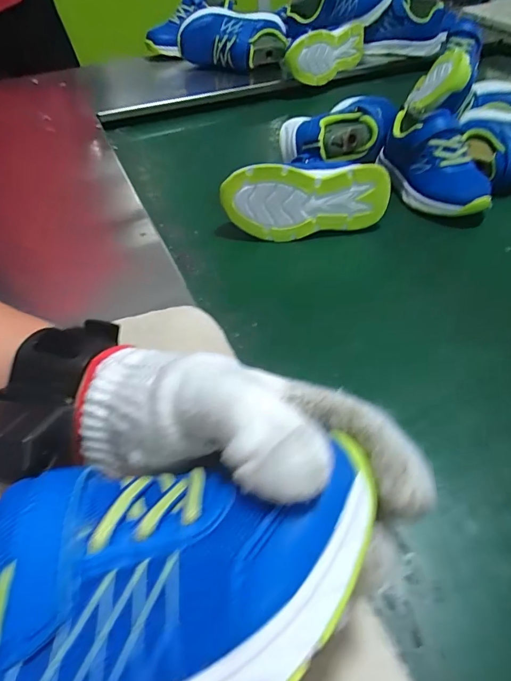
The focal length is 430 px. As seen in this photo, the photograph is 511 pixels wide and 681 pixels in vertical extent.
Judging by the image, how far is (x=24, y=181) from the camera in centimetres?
71.3

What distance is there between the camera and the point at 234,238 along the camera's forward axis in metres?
0.444

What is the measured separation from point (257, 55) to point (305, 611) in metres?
0.792

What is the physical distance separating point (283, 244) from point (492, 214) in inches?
8.98

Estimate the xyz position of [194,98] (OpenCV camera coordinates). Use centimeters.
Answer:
(-9.7, -38.0, 67.2)

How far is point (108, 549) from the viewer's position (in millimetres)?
123

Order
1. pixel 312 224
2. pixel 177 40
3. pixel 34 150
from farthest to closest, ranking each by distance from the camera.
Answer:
pixel 177 40, pixel 34 150, pixel 312 224

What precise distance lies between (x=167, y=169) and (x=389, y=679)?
0.695 metres

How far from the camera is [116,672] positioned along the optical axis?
0.113 meters

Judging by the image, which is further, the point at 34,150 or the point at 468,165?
the point at 34,150

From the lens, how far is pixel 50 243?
2.620 feet

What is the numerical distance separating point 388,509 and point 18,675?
112 mm

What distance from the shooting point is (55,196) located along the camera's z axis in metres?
0.728

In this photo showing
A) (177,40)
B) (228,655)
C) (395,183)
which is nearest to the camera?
(228,655)

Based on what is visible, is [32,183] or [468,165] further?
[32,183]

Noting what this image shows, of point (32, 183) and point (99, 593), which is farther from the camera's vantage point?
point (32, 183)

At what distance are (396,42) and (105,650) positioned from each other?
905 millimetres

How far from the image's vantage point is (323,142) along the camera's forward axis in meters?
0.446

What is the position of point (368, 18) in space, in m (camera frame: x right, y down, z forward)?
(0.187, -0.536, 0.712)

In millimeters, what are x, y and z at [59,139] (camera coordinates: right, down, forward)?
(-290, -298, 633)

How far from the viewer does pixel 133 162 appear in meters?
0.677

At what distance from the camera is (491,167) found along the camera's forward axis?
47.0cm

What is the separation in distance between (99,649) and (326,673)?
107 millimetres
